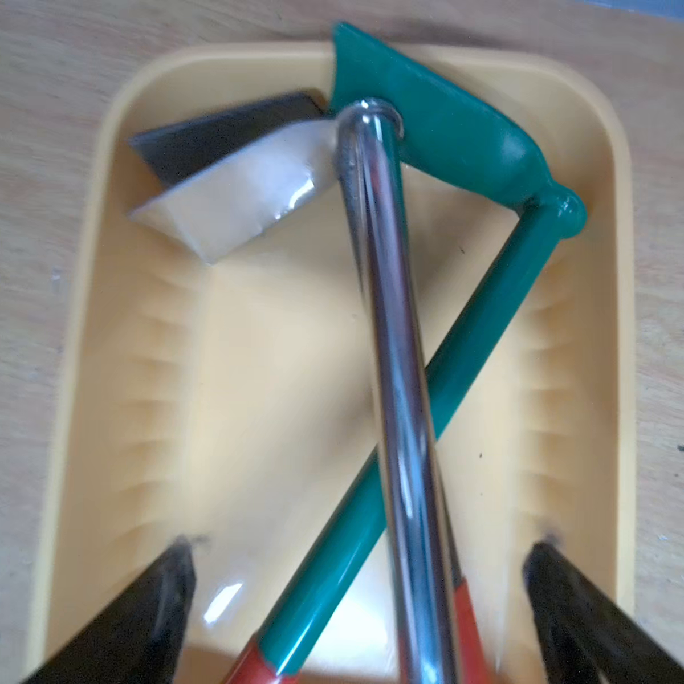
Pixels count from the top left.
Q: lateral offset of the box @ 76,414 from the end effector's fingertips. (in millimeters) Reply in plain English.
124 millimetres left to line up with the box @ 76,414.
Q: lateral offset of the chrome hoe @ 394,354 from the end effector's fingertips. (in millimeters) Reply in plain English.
17 millimetres right to line up with the chrome hoe @ 394,354.
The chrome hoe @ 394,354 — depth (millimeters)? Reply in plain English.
It's 148 millimetres away.
